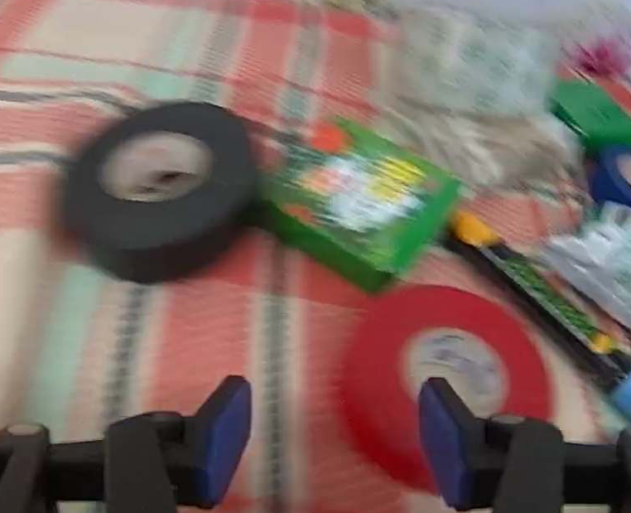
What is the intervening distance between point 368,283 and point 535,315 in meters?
0.070

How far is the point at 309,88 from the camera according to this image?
1.015 feet

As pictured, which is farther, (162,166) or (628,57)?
(628,57)

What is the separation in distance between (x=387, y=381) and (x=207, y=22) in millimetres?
252

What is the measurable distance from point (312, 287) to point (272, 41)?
0.179m

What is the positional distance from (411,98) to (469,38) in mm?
43

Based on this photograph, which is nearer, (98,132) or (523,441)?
(523,441)

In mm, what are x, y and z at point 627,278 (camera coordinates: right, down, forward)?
(126, 9, 228)

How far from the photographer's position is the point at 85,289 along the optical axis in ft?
0.659

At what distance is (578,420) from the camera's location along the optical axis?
0.667ft

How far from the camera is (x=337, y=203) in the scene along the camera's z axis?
0.753ft

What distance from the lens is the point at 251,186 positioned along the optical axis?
0.684ft

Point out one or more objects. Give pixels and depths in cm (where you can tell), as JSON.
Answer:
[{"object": "black tape roll", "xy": [160, 189], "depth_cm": 20.7}, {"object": "red tape roll", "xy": [444, 370]}, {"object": "pale green packet", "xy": [622, 266], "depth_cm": 22.8}, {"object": "green box", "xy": [361, 204], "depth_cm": 23.0}]

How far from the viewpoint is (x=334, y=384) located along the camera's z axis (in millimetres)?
197

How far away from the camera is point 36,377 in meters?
0.174

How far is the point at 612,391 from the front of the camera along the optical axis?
0.681 ft

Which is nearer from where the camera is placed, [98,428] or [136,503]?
[136,503]

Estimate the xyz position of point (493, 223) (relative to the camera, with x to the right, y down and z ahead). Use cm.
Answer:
(7.9, -1.5, 26.8)
